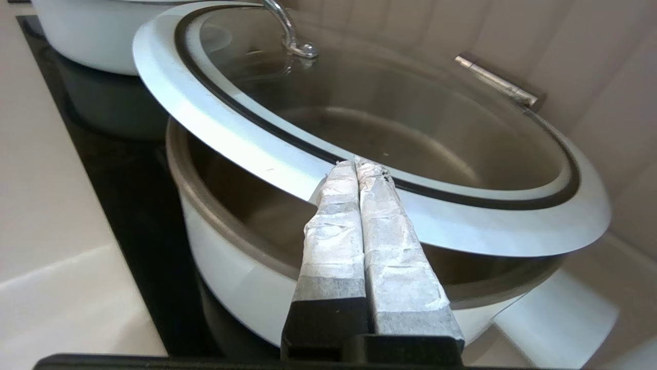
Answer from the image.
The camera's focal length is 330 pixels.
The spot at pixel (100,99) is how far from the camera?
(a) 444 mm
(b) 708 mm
a
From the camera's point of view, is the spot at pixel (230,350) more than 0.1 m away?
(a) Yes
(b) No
a
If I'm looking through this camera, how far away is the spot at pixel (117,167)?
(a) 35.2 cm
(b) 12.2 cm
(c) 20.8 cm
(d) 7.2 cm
a
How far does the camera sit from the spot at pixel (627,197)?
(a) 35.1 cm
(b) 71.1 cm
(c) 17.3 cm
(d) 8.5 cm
a
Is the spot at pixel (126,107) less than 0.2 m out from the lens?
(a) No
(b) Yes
a
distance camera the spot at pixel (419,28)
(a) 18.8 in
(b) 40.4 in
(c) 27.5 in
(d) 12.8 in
a
